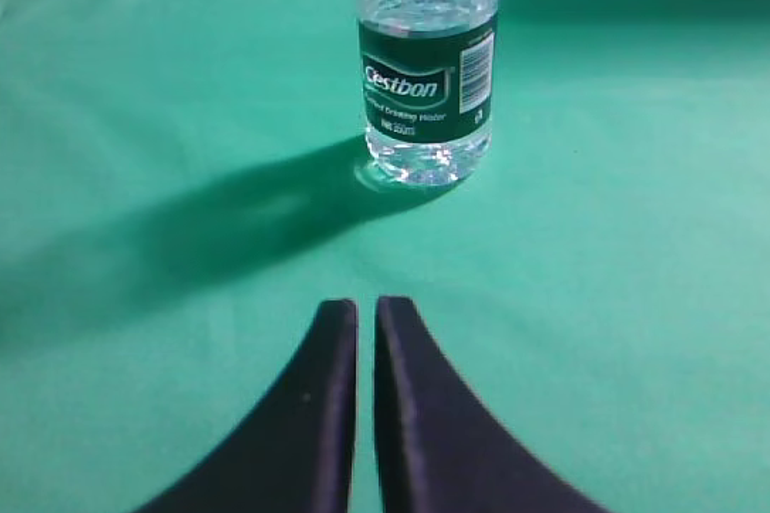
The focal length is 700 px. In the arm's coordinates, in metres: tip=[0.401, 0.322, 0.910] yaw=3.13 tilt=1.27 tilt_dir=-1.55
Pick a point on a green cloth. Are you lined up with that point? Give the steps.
Green cloth: at (115, 136)
Going straight down, the gripper lands: below the image
Offset right in the image ≈ -0.149 m
Offset up in the image ≈ 0.238 m
Image right, in the arm's axes = (cos(yaw), sin(yaw)) = (cos(3.13), sin(3.13)) = (-1.000, 0.012)
Image up, in the arm's axes = (-sin(yaw), cos(yaw)) = (-0.012, -1.000)
Move = offset right * image right + offset up * image up = -0.149 * (-1.000, 0.012) + 0.238 * (-0.012, -1.000) = (0.146, -0.240) m
New position = tip + move = (0.401, 0.322) + (0.146, -0.240) = (0.547, 0.082) m
Distance to move = sqrt(0.146^2 + (-0.240)^2) = 0.281 m
Lined up (within 0.02 m)? 0.281 >= 0.02, so no
